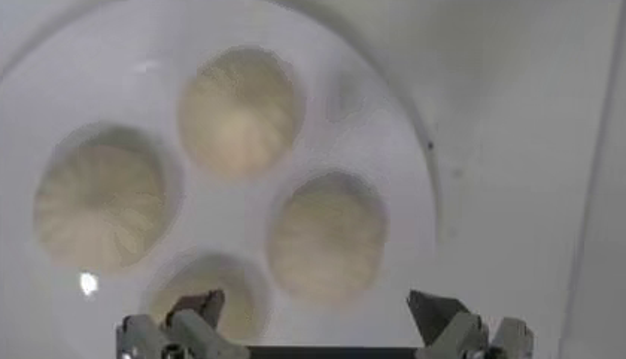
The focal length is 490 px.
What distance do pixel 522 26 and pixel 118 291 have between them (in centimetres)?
35.7

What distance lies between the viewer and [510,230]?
383 mm

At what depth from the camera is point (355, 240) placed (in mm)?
353

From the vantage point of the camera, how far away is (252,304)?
13.18 inches

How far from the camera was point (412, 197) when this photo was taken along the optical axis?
1.172ft

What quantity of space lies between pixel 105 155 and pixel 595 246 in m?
0.376

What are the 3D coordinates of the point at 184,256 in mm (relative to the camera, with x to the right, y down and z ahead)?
(-88, 53, 328)

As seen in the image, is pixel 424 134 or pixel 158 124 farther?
pixel 424 134

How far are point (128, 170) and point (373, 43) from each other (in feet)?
0.636

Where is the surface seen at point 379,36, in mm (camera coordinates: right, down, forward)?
(48, -105, 361)

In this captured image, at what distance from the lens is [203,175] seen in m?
0.331

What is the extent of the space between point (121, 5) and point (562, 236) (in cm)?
36.5

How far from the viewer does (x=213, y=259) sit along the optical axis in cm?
33.2

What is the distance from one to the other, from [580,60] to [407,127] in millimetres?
163

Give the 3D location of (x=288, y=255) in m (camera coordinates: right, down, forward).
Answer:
(-0.018, 0.054, 0.344)

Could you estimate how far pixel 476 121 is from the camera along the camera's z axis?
378mm

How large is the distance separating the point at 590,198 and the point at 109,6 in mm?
384

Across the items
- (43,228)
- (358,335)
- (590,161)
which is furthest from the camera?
(590,161)

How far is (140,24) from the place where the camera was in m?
0.311

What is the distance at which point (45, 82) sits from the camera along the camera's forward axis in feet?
0.978

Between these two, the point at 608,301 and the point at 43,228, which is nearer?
the point at 43,228

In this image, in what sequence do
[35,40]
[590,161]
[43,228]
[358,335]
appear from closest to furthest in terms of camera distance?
[43,228], [35,40], [358,335], [590,161]

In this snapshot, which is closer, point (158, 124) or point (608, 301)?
point (158, 124)
